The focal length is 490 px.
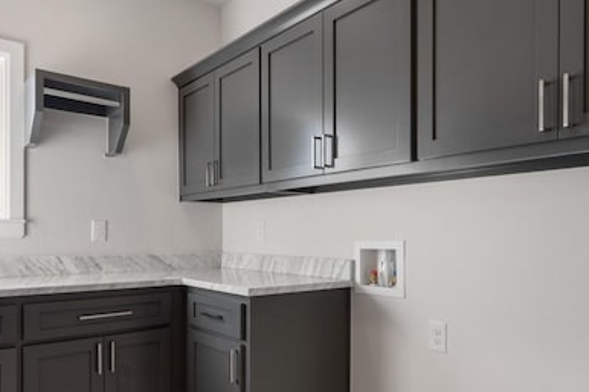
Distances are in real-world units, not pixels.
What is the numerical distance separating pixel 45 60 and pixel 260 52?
1.24 m

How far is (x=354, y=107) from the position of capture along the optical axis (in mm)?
2074

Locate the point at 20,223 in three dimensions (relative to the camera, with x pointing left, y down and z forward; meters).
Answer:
(1.49, 0.15, 2.62)

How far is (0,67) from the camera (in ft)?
8.83

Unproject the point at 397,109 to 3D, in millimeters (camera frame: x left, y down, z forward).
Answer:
(-387, -324, 1888)

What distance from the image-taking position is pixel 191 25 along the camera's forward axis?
3438mm

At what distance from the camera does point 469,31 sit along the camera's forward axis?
1681 millimetres

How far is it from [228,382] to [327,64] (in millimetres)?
1493

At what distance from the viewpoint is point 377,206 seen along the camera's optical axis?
235cm

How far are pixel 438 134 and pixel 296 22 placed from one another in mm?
1005

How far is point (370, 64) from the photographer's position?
2.01 meters

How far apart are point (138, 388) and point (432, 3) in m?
2.16

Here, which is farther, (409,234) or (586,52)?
(409,234)

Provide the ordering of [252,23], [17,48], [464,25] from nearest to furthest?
[464,25] < [17,48] < [252,23]

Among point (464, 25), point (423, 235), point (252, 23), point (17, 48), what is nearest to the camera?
point (464, 25)

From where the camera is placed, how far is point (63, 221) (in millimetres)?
2785

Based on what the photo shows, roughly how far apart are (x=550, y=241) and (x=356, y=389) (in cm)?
121

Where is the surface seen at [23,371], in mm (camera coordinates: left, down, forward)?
(1179, 765, 2060)

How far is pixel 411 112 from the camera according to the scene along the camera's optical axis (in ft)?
6.01

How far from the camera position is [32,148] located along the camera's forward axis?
2.71m

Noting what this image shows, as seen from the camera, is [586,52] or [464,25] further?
[464,25]

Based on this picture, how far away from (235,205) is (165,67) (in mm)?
1016

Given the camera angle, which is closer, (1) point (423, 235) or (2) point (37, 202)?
(1) point (423, 235)
